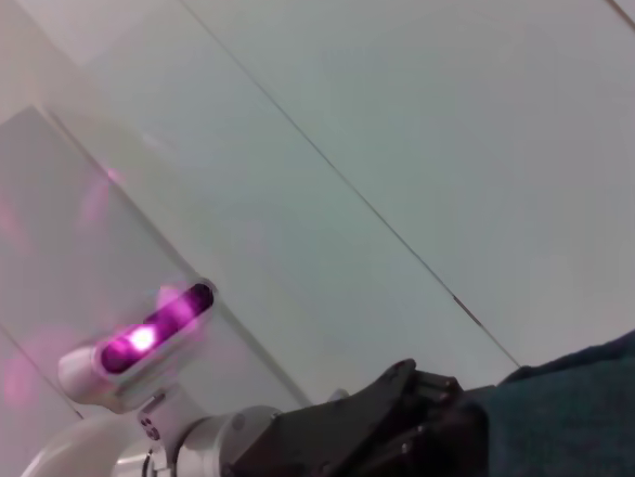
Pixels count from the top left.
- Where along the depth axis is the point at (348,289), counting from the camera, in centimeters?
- 89.4 centimeters
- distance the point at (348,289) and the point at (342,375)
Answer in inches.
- 10.1 inches
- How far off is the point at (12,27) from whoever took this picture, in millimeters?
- 1225 millimeters
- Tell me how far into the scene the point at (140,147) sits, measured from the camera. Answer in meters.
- 1.132 meters
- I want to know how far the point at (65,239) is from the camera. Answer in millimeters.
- 1423 millimeters
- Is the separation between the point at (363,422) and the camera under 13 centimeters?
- no
